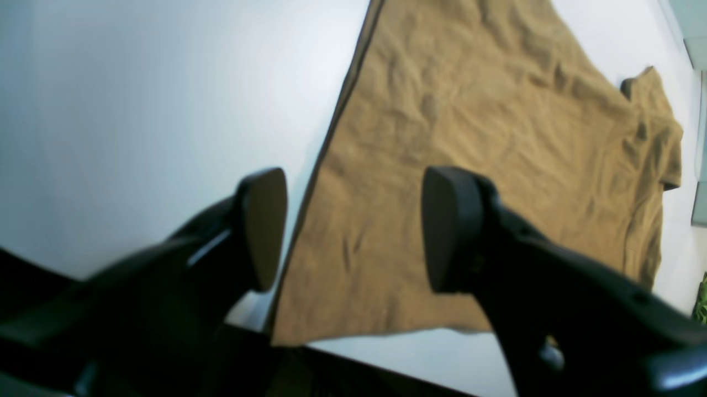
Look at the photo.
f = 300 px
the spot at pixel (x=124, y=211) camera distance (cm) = 16.2
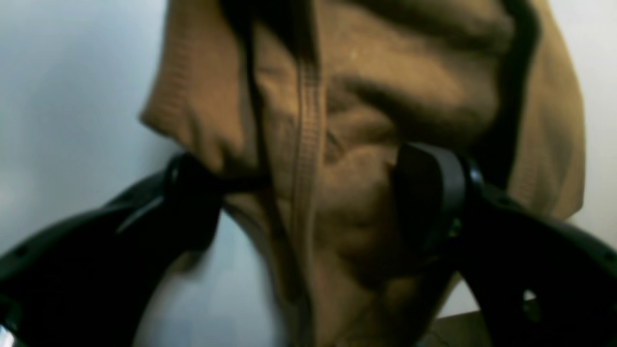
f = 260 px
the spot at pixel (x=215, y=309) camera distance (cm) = 12.8
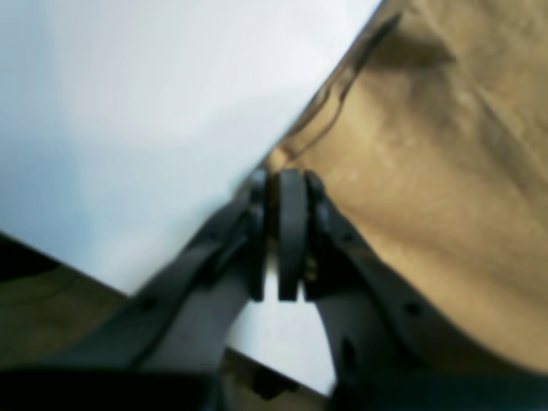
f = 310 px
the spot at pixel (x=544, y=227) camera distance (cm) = 14.5
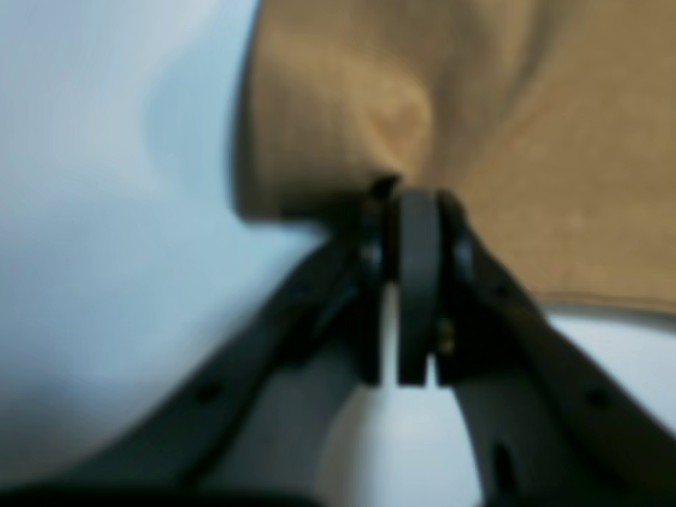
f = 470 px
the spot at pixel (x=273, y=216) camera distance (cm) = 13.1
